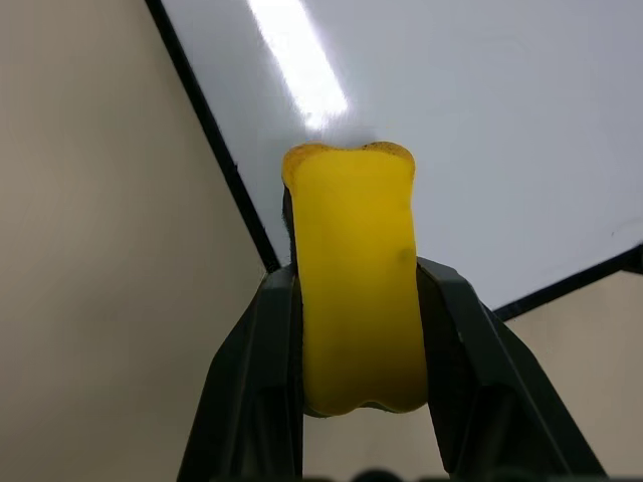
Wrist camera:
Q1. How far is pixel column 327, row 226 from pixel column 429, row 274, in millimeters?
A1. approximately 24 mm

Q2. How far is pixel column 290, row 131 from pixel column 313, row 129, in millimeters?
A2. approximately 7 mm

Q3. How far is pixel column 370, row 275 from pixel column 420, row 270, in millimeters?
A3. approximately 11 mm

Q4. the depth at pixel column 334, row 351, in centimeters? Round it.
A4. approximately 8 cm

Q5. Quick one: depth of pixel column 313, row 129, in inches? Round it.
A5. approximately 4 in

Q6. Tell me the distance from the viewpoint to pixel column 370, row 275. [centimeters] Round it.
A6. approximately 8 cm

